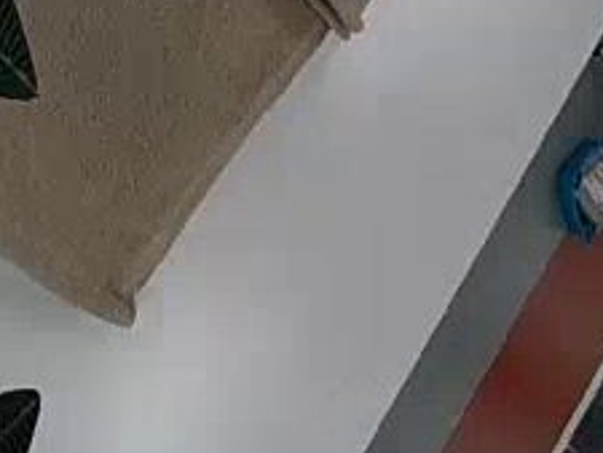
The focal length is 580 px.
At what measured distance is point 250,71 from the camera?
0.326m

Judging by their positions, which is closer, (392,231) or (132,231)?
(132,231)

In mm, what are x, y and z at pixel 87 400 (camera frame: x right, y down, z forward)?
(-125, 101, 329)

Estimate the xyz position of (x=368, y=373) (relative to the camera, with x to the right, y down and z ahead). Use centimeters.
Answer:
(5.3, 11.8, 46.7)

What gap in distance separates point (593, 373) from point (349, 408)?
2.638m

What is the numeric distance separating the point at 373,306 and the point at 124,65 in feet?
0.851

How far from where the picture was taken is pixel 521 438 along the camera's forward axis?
2.445m

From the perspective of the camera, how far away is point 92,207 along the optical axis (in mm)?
294

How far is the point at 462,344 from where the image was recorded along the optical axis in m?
1.994

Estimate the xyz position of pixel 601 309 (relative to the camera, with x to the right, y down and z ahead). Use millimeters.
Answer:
(1288, 360, 2565)

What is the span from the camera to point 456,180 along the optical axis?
0.469m

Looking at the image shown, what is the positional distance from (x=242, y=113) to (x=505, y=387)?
86.20 inches

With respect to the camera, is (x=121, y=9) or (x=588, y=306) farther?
(x=588, y=306)

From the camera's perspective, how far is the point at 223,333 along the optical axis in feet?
1.227

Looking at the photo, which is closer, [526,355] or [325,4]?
[325,4]

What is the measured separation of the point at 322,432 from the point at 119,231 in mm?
244

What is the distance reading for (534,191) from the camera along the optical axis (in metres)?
2.017

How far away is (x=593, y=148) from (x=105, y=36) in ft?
6.805

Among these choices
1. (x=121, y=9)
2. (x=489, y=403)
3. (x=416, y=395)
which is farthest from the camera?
(x=489, y=403)

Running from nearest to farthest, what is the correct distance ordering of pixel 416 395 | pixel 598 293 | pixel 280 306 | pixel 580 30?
pixel 280 306 → pixel 580 30 → pixel 416 395 → pixel 598 293

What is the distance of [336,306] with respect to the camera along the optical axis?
427 mm

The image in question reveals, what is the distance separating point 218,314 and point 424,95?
0.214m

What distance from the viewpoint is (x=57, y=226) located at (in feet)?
0.938
